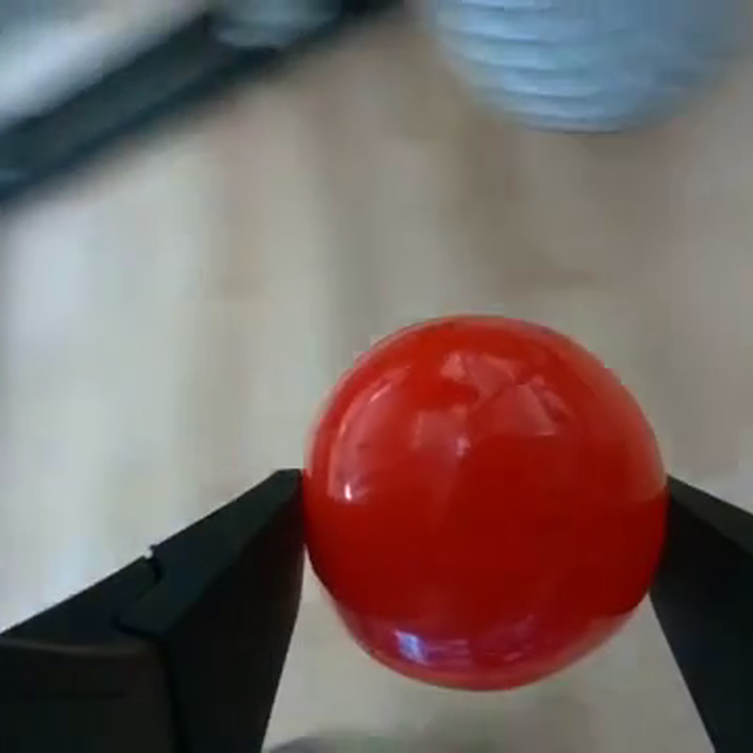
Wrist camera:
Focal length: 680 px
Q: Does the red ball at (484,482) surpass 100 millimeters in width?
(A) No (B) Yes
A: (A) No
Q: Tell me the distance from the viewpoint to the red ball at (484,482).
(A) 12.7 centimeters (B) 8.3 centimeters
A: (B) 8.3 centimeters
